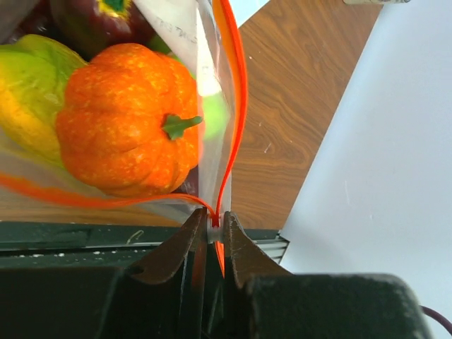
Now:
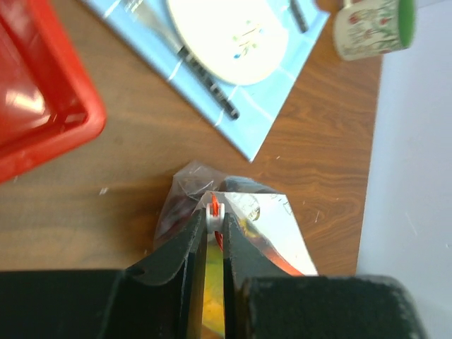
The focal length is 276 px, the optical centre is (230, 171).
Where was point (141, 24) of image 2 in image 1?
out of view
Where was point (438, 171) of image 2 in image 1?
[385, 149]
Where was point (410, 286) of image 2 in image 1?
on the gripper
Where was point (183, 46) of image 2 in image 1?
out of view
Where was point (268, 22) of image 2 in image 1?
out of view
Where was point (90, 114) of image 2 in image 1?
out of view
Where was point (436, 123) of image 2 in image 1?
[399, 104]
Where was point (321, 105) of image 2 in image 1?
[307, 32]
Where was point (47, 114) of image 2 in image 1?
out of view
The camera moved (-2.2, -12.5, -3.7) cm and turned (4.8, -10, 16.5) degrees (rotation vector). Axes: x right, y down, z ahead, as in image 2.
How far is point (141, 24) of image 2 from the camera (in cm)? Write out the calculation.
Same point in image 1: out of view, so can't triangulate
Estimated depth ≈ 28.0 cm
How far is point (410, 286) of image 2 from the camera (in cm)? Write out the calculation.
Same point in image 1: it moves with the camera, so can't triangulate
Estimated depth ≈ 3.2 cm
